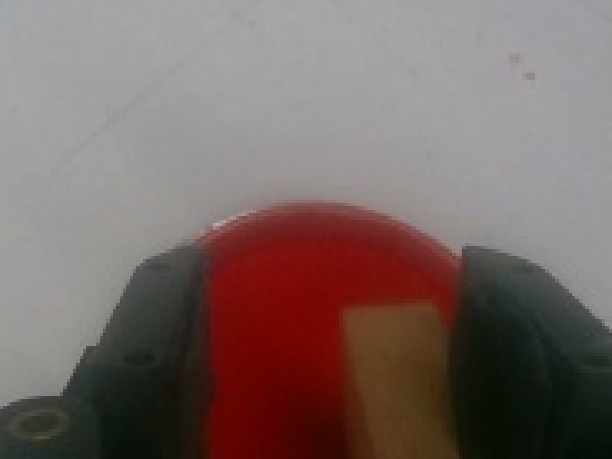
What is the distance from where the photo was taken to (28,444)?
0.066 metres

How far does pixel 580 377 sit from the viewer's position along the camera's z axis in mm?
72

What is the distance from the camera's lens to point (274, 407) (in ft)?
0.415

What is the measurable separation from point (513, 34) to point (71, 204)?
0.124 meters

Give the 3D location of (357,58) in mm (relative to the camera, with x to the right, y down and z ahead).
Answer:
(13, -43, 188)

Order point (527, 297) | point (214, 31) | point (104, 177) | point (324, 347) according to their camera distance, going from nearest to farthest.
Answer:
1. point (527, 297)
2. point (324, 347)
3. point (104, 177)
4. point (214, 31)

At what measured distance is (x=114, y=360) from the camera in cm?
7.5

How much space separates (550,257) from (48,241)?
0.369 feet

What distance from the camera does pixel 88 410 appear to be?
0.071m

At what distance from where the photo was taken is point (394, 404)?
9.2 cm

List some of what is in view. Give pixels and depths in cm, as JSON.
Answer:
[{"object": "small tan wooden stamp block", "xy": [414, 444], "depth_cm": 8.7}]

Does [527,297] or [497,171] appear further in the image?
[497,171]

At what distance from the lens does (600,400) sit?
72 millimetres

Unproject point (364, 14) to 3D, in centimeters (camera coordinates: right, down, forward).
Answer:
(1.5, -5.6, 19.6)

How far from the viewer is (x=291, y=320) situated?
13.5cm

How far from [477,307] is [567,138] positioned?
11.1 cm

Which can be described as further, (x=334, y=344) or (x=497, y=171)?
(x=497, y=171)

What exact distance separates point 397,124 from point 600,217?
0.175 feet
